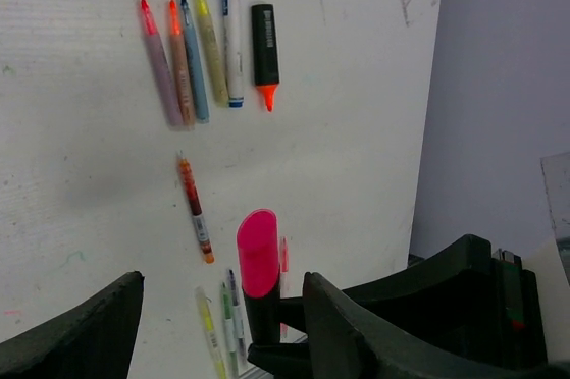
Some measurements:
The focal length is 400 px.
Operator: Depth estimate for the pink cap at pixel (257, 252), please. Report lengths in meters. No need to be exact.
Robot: Depth: 0.17 m.
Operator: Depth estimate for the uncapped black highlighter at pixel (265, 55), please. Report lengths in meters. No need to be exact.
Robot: Depth: 0.38 m.
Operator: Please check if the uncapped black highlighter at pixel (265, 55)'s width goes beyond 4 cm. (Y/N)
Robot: N
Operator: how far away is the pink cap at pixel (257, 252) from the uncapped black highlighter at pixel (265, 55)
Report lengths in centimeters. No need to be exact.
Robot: About 27 cm apart.
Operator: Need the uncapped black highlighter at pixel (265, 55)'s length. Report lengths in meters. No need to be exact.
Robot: Roughly 0.10 m.
